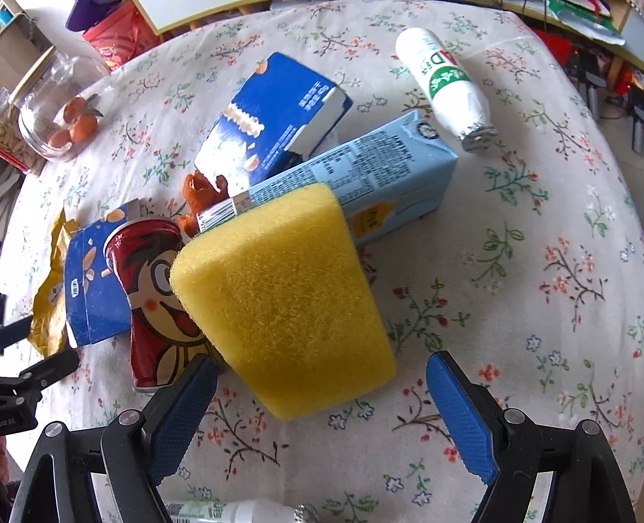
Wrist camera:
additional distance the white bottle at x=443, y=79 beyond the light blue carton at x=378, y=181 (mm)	21
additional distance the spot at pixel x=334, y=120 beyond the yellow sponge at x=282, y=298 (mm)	37
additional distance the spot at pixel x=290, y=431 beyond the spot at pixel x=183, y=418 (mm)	41
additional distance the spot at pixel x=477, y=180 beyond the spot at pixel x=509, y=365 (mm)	28
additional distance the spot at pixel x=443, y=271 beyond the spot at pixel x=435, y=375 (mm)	29
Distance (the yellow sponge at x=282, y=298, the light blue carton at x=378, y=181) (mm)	52
